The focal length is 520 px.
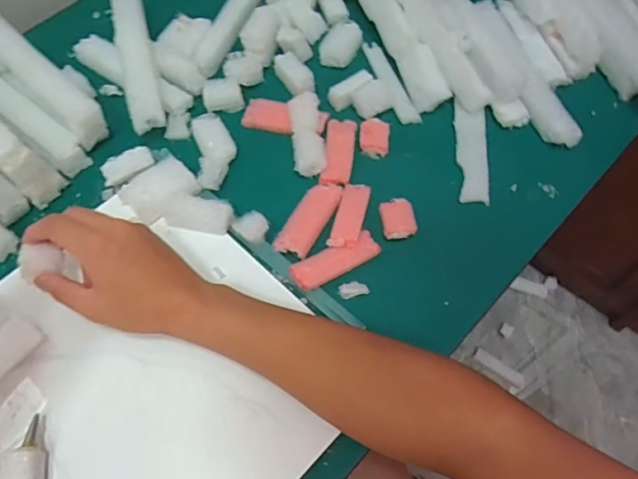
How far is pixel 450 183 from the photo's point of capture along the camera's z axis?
19.01 inches

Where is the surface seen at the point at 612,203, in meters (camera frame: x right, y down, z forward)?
(0.573, -0.070, 0.993)

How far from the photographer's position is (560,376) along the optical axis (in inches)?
43.03

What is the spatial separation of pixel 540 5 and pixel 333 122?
0.815 ft

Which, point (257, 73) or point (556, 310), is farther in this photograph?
point (556, 310)

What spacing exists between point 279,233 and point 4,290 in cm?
23.4

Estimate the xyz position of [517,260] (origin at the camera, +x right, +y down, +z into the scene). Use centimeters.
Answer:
(18.2, 1.9, 46.6)

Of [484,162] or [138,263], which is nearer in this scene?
[138,263]

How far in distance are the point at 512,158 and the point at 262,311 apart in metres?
0.283

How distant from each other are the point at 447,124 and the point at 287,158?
16.3 centimetres

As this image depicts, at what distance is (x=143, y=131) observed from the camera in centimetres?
49.8

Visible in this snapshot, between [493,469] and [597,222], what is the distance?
0.881m

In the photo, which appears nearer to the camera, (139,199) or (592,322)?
(139,199)

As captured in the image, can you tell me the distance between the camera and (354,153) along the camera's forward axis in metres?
0.498

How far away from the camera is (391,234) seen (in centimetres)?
45.5

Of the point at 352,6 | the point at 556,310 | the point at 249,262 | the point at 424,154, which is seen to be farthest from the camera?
the point at 556,310

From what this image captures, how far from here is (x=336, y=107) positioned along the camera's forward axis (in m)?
0.528

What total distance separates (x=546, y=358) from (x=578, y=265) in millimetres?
214

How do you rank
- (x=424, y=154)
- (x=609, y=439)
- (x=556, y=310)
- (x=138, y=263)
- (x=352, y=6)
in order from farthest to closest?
(x=556, y=310) > (x=609, y=439) > (x=352, y=6) > (x=424, y=154) > (x=138, y=263)

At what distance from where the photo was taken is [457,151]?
49.5cm

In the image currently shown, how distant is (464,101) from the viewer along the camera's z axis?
504 mm

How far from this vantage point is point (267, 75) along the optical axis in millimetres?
546

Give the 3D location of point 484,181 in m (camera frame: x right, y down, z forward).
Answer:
(0.154, -0.054, 0.477)
